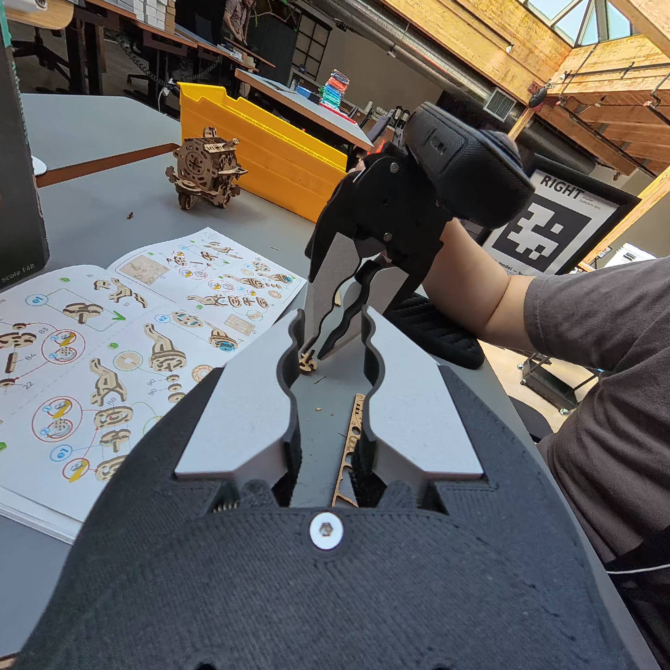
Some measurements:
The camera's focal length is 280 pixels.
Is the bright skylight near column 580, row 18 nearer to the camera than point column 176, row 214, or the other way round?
Point column 176, row 214.
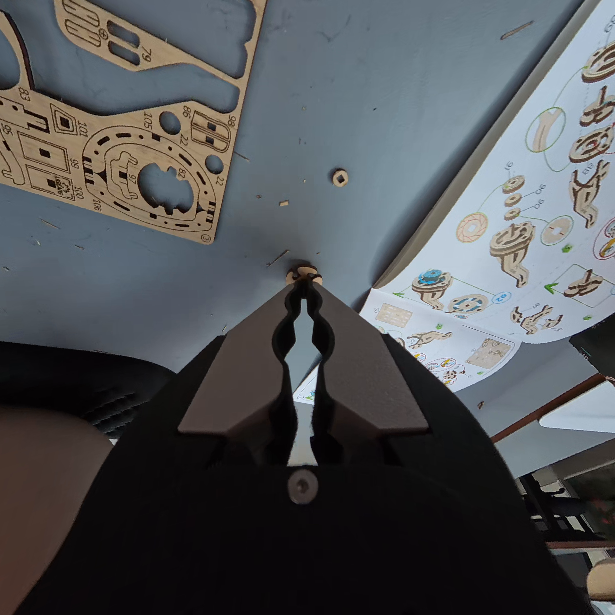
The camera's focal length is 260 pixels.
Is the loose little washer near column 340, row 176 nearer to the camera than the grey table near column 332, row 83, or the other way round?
The grey table.
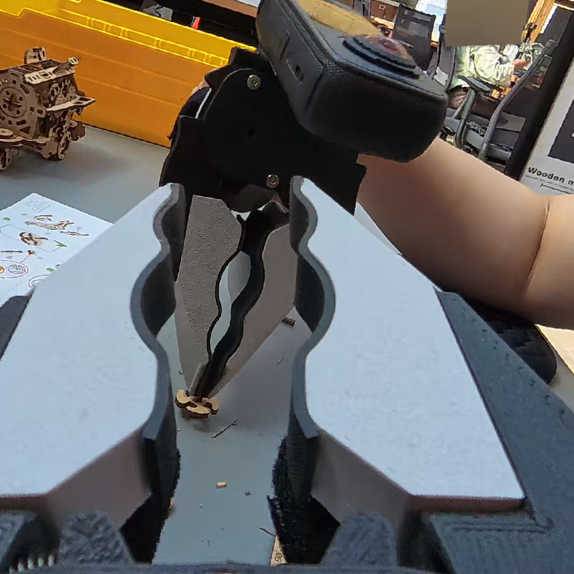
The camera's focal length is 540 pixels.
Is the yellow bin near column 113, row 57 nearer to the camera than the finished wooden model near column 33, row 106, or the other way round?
The finished wooden model.
